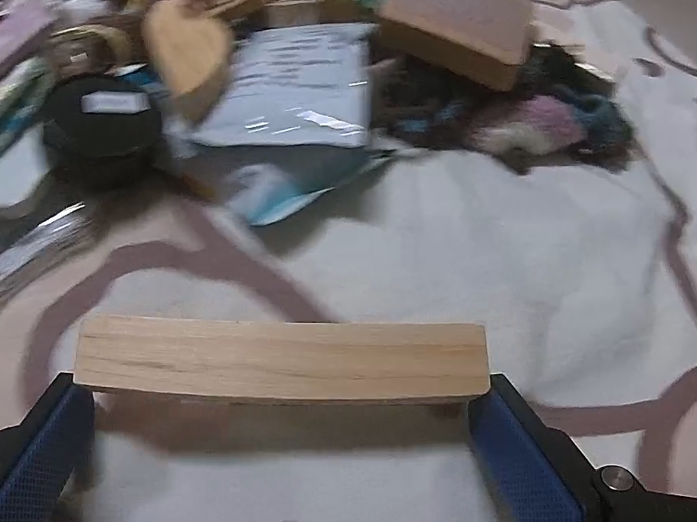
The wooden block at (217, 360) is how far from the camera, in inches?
4.0 inches

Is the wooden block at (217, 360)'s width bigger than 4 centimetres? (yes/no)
no

